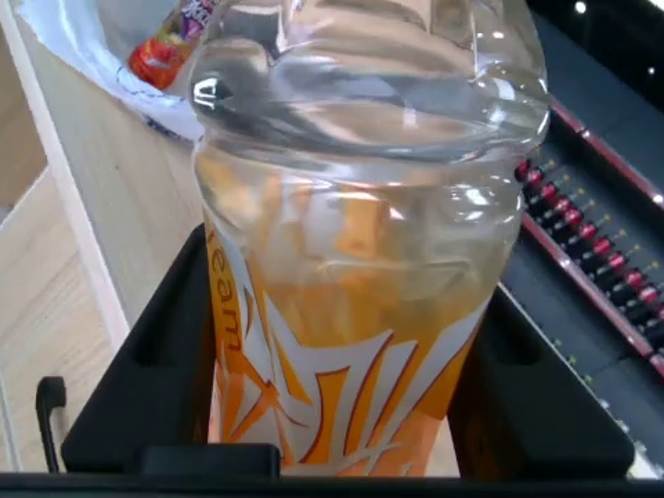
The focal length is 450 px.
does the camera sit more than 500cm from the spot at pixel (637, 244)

No.

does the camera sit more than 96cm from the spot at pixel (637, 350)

Yes.

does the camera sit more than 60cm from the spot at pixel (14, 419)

No.

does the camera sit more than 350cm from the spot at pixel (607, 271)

No.

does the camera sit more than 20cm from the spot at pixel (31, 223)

Yes.

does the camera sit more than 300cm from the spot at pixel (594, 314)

No.

